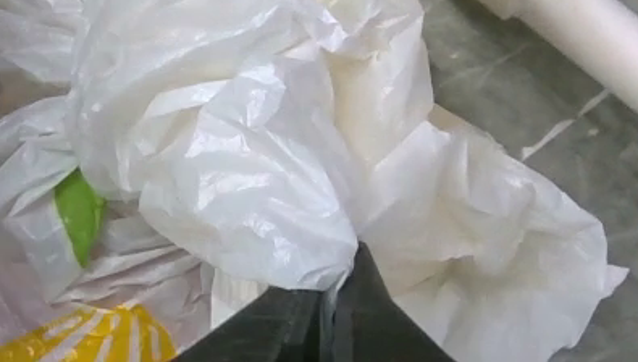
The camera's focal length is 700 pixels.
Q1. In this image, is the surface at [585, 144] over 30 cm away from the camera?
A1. No.

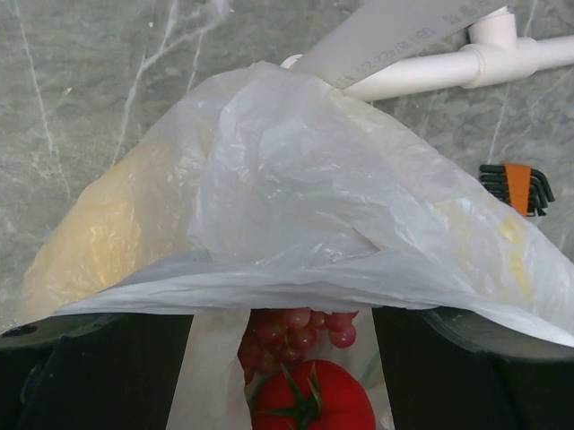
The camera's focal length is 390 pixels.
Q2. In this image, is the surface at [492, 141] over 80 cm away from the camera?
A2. No.

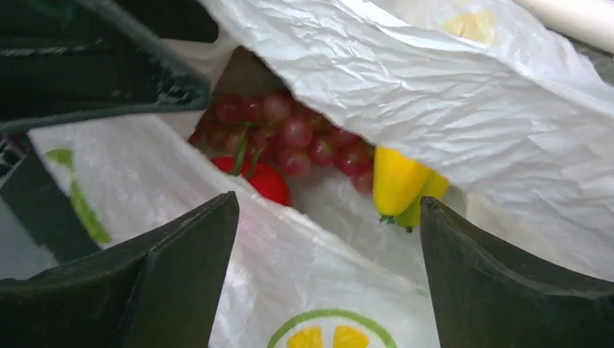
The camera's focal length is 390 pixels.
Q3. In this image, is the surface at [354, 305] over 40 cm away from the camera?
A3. No.

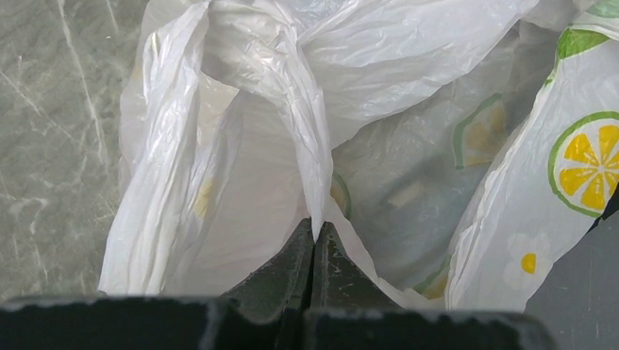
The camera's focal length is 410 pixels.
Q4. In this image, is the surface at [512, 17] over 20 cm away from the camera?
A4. No.

